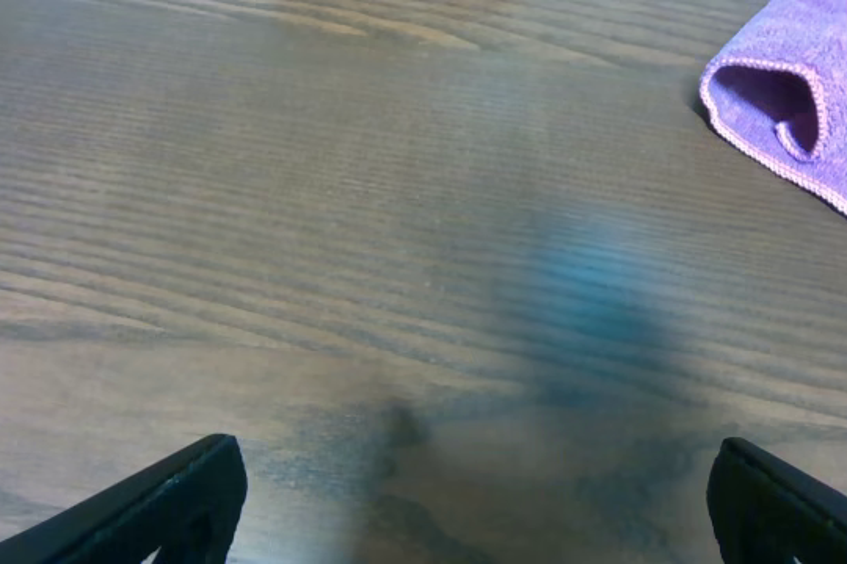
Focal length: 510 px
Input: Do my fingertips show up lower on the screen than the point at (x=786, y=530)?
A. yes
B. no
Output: B. no
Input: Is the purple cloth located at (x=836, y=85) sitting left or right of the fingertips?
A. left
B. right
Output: B. right
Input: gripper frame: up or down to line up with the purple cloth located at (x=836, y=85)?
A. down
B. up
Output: B. up
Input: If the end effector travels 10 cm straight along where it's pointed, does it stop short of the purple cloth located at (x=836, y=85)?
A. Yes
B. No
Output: A. Yes
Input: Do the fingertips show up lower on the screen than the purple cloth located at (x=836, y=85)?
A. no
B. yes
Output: B. yes
